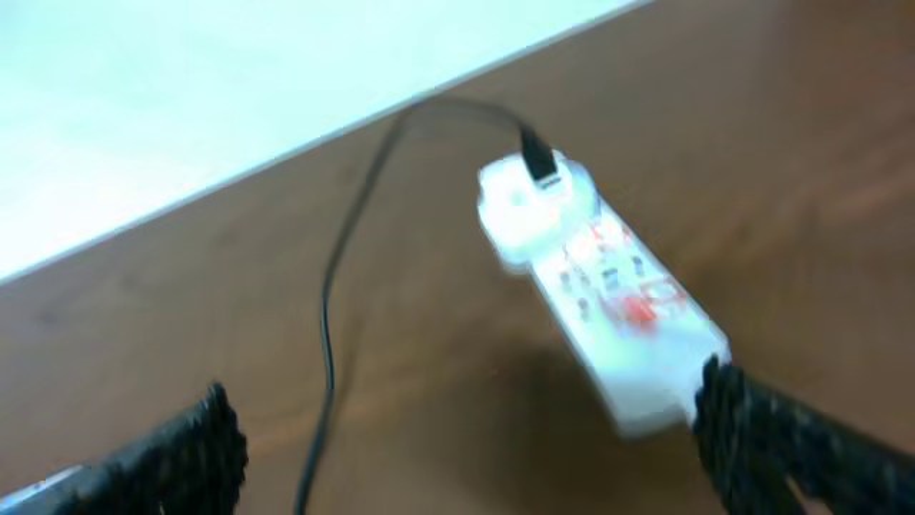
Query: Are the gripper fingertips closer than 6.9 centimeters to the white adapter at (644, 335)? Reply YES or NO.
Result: NO
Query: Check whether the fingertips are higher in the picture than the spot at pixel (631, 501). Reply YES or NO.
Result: YES
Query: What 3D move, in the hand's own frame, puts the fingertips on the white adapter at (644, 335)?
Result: right: 9.5 centimeters / down: 6.1 centimeters / forward: 12.3 centimeters
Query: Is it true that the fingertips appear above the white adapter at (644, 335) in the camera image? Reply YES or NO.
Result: NO
